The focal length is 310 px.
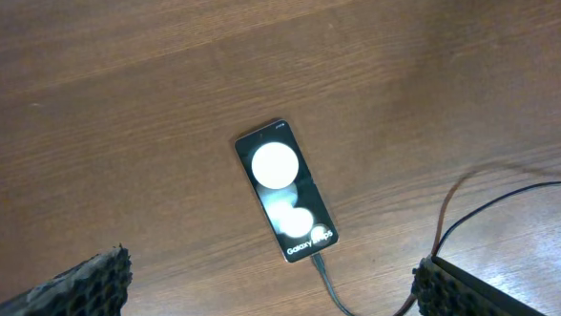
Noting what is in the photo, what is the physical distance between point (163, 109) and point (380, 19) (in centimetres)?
29.3

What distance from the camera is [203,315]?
384 mm

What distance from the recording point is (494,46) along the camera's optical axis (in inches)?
15.36

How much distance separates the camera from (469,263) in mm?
389

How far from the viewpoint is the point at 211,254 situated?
0.384 metres

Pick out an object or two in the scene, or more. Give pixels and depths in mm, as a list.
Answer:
- phone (286, 190): 379 mm

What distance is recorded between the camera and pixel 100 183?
38.2 centimetres

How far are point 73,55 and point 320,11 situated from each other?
0.312 metres

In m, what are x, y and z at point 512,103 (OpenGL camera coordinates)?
(0.294, 0.069, -0.390)

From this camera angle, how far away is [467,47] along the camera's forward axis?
1.278ft

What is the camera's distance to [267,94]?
0.386m

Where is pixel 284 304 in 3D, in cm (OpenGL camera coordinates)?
(0.5, -18.3, -38.5)

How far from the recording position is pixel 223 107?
0.385m

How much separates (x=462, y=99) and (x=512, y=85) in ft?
0.222

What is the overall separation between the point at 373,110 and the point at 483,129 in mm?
142
